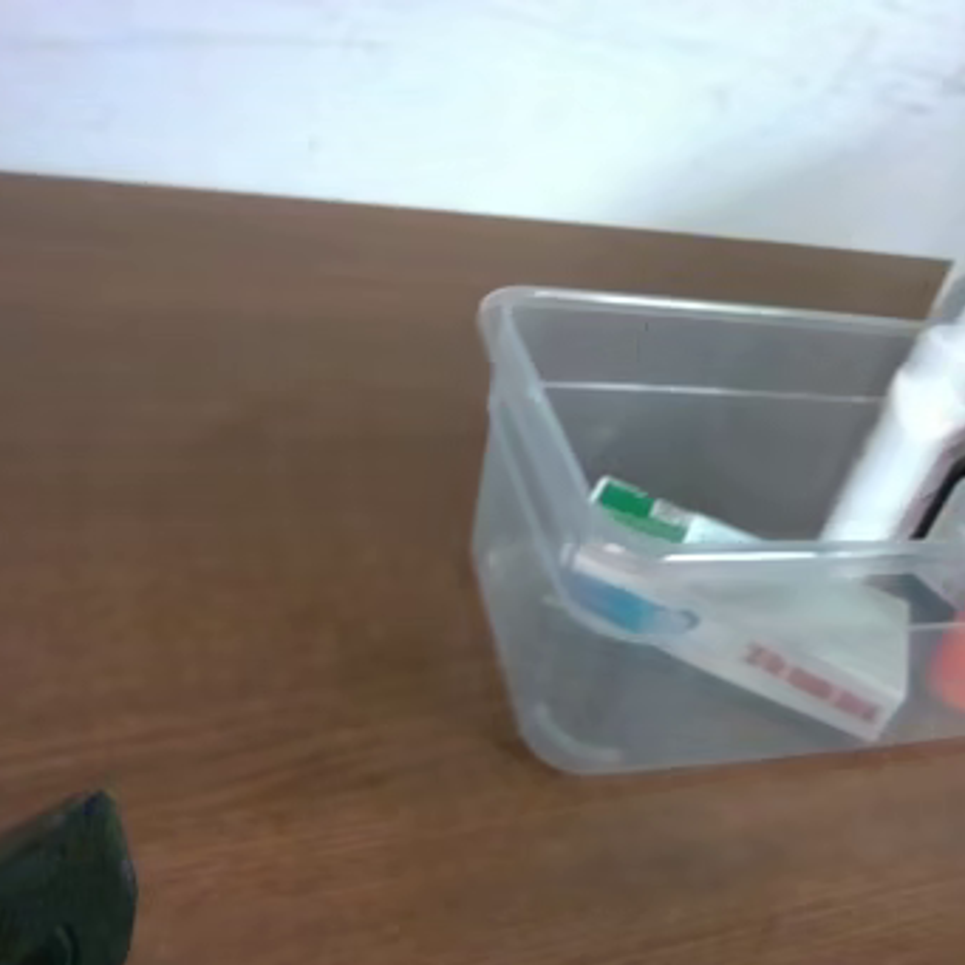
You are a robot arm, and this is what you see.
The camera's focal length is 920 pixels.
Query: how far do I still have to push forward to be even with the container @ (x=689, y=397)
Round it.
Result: 25 centimetres
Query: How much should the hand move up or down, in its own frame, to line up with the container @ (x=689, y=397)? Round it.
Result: down by 4 centimetres
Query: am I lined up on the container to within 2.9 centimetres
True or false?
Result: false
